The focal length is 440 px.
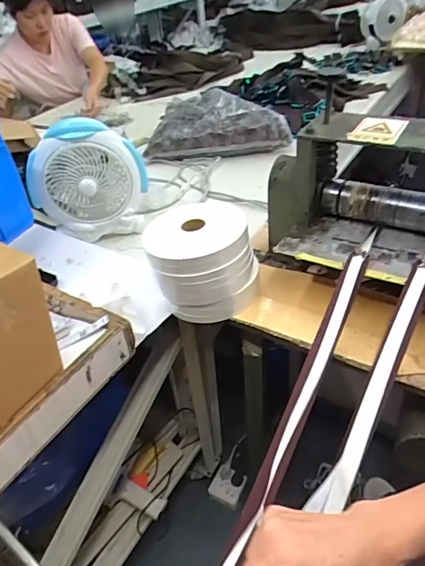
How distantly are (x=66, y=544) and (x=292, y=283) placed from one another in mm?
639

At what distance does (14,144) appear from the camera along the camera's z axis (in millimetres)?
1292

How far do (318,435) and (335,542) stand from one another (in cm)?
103.6

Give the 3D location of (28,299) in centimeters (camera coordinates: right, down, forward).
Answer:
(-22.0, 2.0, 52.4)

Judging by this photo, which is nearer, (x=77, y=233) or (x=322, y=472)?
(x=77, y=233)

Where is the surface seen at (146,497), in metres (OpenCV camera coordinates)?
(-0.153, 0.497, 1.017)

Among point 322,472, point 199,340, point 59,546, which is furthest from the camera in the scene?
point 322,472

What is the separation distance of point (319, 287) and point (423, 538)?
0.50 m

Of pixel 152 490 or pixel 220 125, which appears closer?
pixel 152 490

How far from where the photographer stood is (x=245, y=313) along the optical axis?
71.6 cm

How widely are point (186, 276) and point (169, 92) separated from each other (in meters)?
1.47

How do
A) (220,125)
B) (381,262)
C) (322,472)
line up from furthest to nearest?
(220,125) > (322,472) > (381,262)

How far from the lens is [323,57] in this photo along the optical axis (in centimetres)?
247.9

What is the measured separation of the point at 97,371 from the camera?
614 mm

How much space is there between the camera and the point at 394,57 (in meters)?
2.08

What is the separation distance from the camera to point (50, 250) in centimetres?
91.7

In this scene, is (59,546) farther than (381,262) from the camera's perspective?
Yes

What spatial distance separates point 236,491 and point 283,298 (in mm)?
797

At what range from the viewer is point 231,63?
8.033 feet

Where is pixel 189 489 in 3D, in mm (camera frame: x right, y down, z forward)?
(-67, 603, 1281)

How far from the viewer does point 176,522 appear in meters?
1.16

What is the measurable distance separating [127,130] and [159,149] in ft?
1.21

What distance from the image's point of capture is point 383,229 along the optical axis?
2.334 ft
